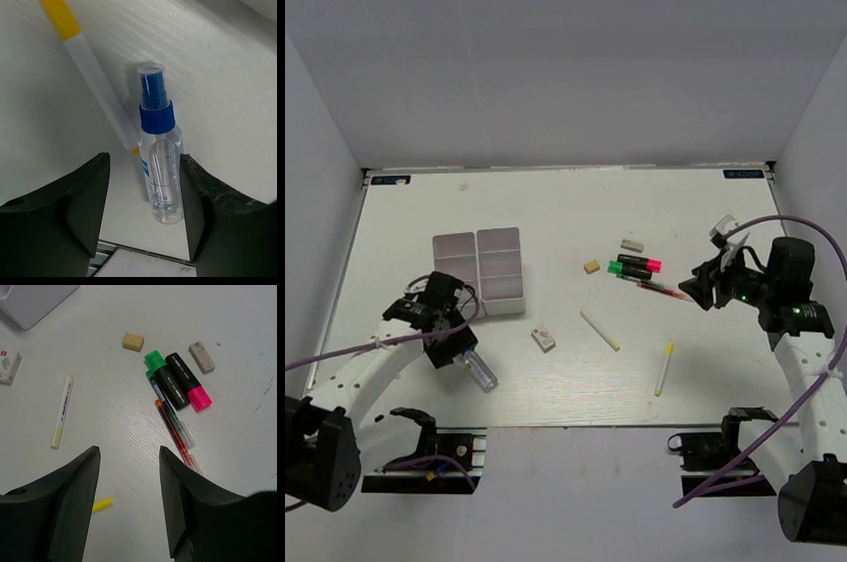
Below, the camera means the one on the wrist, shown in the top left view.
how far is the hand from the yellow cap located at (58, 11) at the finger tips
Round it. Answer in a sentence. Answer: The gap is 10cm.
